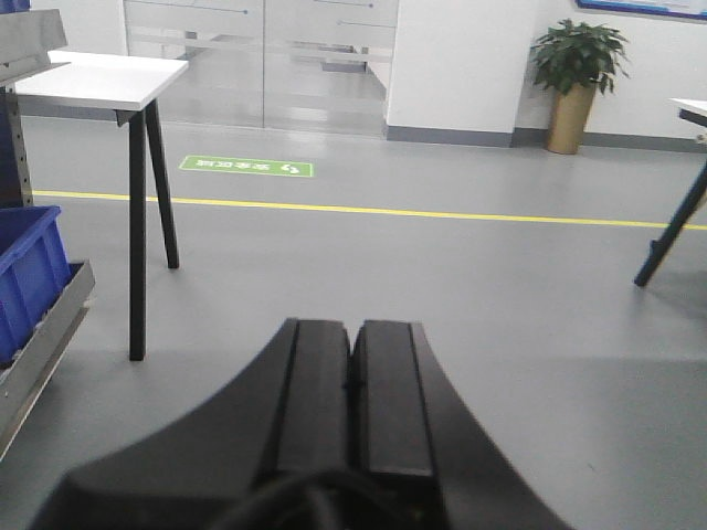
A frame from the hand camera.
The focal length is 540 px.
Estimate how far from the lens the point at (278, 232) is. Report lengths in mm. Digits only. 2409
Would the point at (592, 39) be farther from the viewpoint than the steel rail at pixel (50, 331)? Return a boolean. True
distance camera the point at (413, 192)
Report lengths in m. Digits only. 3.051
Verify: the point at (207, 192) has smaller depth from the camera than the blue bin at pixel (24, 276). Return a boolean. False
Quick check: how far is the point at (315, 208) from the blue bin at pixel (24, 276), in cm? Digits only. 172.3
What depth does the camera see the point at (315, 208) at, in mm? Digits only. 2720
